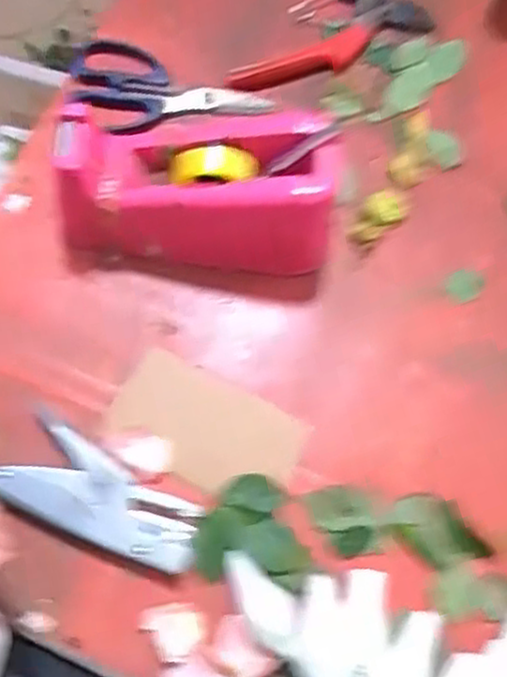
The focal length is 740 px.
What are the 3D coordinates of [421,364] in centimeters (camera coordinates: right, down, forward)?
(12.2, 2.1, 55.5)

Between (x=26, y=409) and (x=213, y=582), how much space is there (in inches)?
7.22

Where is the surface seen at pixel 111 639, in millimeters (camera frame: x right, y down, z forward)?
(-96, 205, 484)

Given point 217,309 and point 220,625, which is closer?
point 220,625

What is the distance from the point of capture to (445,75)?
2.065 ft

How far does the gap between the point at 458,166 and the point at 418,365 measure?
165mm

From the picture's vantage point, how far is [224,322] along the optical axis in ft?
1.85

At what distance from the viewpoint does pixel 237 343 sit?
55.8cm

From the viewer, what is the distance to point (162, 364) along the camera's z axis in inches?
21.52

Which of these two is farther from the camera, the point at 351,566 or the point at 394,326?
the point at 394,326

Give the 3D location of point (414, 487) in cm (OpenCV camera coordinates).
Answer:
(11.4, 10.7, 53.0)

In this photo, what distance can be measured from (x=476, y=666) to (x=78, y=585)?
26.7 centimetres

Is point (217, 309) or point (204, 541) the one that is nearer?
point (204, 541)

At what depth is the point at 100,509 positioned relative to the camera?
1.620 ft

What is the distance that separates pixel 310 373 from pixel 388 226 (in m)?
0.13

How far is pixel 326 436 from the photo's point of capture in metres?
0.53

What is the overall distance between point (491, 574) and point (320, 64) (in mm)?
419

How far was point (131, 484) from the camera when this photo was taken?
19.82 inches

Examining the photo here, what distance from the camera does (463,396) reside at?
1.812 ft

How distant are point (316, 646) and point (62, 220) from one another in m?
0.34

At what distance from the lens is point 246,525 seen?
19.96 inches
